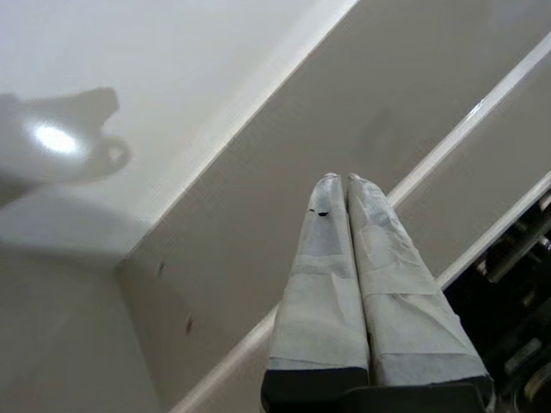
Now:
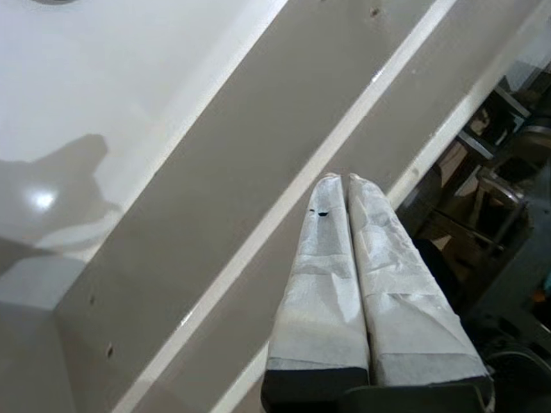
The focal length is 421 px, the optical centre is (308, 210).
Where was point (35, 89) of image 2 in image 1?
[138, 42]
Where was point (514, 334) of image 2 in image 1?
out of view
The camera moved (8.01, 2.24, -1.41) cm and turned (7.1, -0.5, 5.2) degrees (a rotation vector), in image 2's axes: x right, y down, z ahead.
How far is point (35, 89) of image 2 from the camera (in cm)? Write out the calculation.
Match in image 1: (138, 42)
Lens distortion: small
Without the rotation = (138, 42) rotated by (-7.1, 0.5, -5.2) degrees = (137, 115)
Disparity in x = 137 - 35 = 102 px
Pixels from centre = 137 - 308 = -171 px
Depth = (focal length * move right - pixels from centre * move ahead) / disparity = (421 * 8.01 - (-171) * (-1.41)) / 102 = (3372.21 - 241.11) / 102 = 3131.1 / 102 = 30.7 cm
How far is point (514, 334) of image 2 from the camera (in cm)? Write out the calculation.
Match in image 1: out of view, so can't triangulate
Estimated depth ~ 40.1 cm
